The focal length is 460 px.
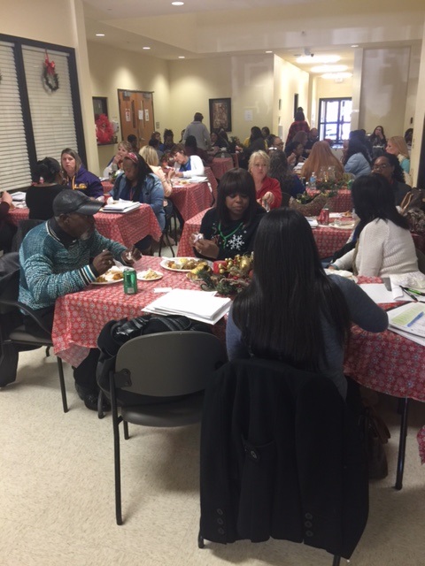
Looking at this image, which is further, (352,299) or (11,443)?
(11,443)

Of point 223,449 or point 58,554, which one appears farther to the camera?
point 58,554

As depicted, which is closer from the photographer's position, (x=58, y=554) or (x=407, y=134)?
(x=58, y=554)

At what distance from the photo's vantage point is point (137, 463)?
218 centimetres

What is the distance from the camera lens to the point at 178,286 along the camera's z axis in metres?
2.27

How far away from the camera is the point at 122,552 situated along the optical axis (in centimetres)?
173

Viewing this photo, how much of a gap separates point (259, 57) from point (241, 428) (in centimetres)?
1115

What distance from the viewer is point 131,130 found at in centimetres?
988

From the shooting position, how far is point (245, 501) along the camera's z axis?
146 centimetres

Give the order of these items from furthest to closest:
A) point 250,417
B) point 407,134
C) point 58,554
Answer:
point 407,134 > point 58,554 > point 250,417

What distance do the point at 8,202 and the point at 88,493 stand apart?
3.23 meters

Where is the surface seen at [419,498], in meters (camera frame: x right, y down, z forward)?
(0.86, 0.89, 1.92)

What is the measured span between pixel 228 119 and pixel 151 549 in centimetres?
1113

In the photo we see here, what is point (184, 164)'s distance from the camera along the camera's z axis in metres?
6.67

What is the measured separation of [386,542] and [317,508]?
0.51 meters

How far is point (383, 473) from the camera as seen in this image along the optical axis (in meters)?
2.01

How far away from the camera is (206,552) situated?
5.65 feet

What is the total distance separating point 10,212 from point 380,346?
370 cm

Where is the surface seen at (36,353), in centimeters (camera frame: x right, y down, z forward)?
(-122, 49, 321)

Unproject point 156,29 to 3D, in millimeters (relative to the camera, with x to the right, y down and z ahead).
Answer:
(-989, -4464, 8164)

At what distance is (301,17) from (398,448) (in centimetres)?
941

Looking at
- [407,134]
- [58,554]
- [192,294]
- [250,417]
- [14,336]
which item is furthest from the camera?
[407,134]

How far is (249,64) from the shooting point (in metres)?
11.1
